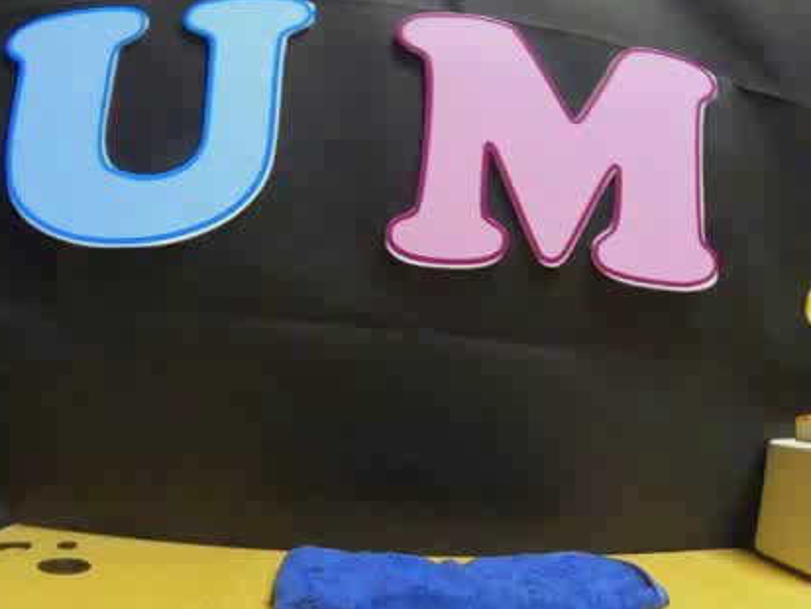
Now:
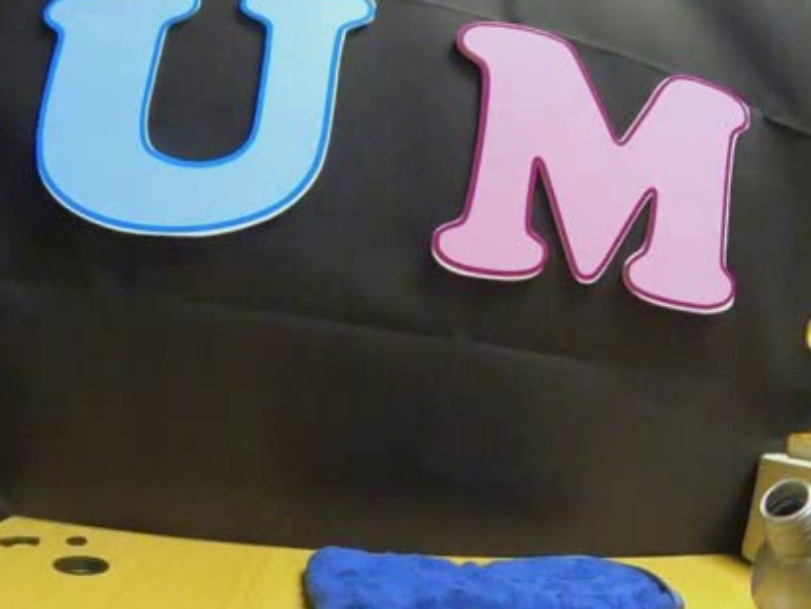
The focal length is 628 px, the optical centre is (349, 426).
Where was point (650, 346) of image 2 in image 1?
[629, 329]
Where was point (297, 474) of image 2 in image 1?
[273, 474]
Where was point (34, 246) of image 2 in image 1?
[11, 264]
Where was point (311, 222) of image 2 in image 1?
[265, 224]
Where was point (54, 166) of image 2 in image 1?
[22, 187]
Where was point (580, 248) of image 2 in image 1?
[542, 231]
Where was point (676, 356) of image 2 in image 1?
[659, 338]
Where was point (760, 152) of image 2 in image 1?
[733, 120]
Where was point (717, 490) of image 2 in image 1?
[723, 479]
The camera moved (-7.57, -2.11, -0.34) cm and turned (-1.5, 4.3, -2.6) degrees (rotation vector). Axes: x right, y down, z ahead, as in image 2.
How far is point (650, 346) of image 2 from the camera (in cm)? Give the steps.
Match in image 1: (629, 329)
Lens distortion: too large to triangulate
Depth ≈ 62.0 cm
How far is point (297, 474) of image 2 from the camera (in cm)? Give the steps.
Match in image 1: (273, 474)
Lens distortion: small
With the camera's turn undone = (273, 474) rotated by (1.5, -4.3, 2.6) degrees = (223, 453)
Disparity in x = 223 − 297 = -74 px
Pixels from centre = 223 − 349 = -126 px
Depth = (focal length × move right − pixels from centre × move ahead) ÷ disparity = (628 × (-7.57) − (-126) × (-0.34)) ÷ (-74) = (-4753.96 − 42.84) ÷ (-74) = -4796.8 ÷ (-74) = 64.8 cm
